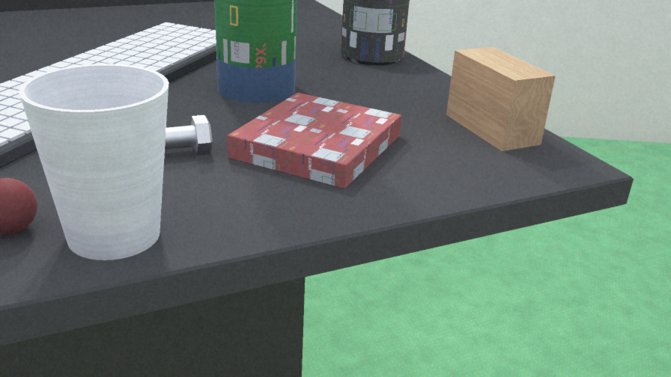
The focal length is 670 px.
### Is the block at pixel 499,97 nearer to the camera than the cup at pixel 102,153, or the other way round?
The cup

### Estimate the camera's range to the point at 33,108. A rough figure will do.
40 cm

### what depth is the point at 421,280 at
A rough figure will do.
207 cm

